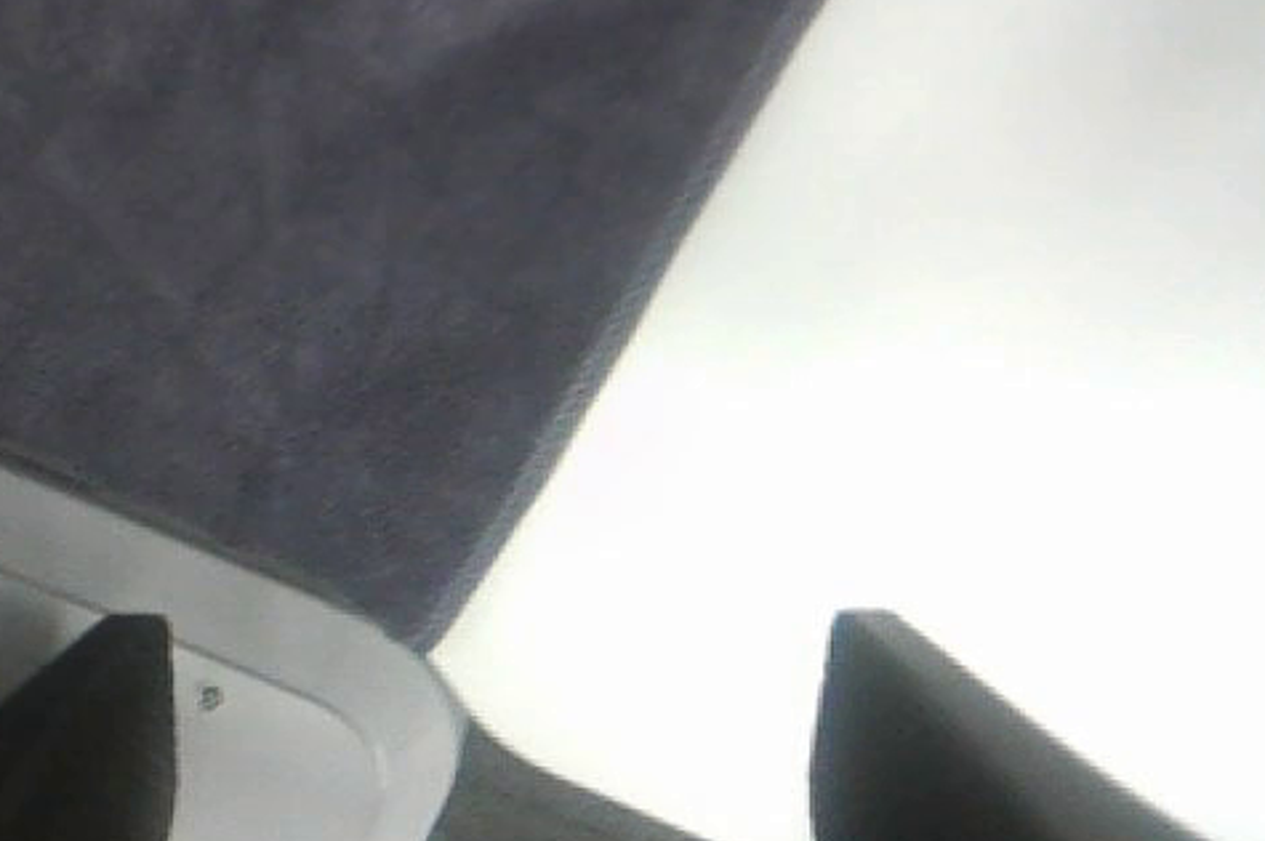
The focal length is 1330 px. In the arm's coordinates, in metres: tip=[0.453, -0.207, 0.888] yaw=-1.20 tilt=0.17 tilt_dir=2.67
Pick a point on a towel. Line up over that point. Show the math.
Towel: pixel (171, 118)
Where the gripper would land: (575, 185)
Gap right in the image ~ -0.076 m
Gap up in the image ~ 0.008 m
Image right, in the arm's axes = (cos(yaw), sin(yaw)) = (cos(-1.20), sin(-1.20)) = (0.362, -0.932)
Image up, in the arm's axes = (-sin(yaw), cos(yaw)) = (0.932, 0.362)
Move = gap right * image right + gap up * image up = -0.076 * (0.362, -0.932) + 0.008 * (0.932, 0.362) = (-0.020, 0.074) m
Target = tip + move = (0.453, -0.207) + (-0.020, 0.074) = (0.433, -0.133) m
Distance to move = sqrt((-0.020)**2 + 0.074**2) = 0.077 m
Lined up already (within 0.02 m)? 0.077 >= 0.02, so no
